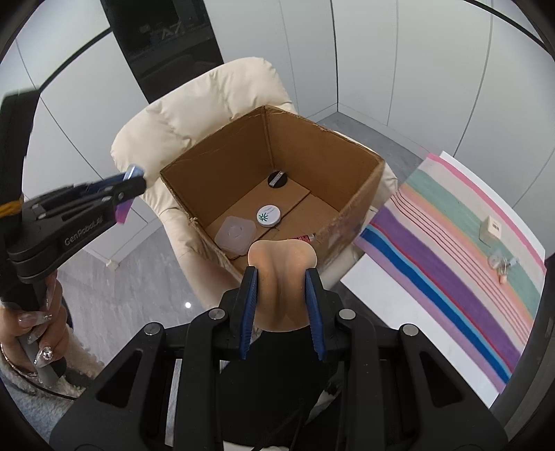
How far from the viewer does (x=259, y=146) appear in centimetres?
50.3

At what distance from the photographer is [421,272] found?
35.3 centimetres

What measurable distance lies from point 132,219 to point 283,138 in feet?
3.149

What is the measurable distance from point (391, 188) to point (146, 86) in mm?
929

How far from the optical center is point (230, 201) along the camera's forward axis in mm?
545

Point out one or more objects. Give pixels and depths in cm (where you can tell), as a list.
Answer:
- small beige box (491, 231)
- striped cloth (451, 264): 34.1 cm
- black disc (276, 179): 55.8 cm
- peach-coloured soft sponge (279, 257): 12.9 cm
- white round tin (268, 216): 49.7 cm

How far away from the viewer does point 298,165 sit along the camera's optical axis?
0.500 metres

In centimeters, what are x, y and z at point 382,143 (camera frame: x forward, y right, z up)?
(117.3, 65.6, 48.2)

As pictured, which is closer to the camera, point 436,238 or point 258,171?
point 436,238

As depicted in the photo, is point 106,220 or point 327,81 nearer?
point 106,220

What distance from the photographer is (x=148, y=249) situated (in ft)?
3.433

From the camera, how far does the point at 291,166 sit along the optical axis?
523mm

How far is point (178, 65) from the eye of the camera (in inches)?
24.80

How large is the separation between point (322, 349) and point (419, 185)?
539mm

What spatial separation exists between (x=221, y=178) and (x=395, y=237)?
40.8cm

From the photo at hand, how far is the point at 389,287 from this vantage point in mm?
354

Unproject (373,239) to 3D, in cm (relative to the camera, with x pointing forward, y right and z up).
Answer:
(41.0, 19.7, -4.2)

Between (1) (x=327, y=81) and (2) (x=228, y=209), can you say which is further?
(1) (x=327, y=81)
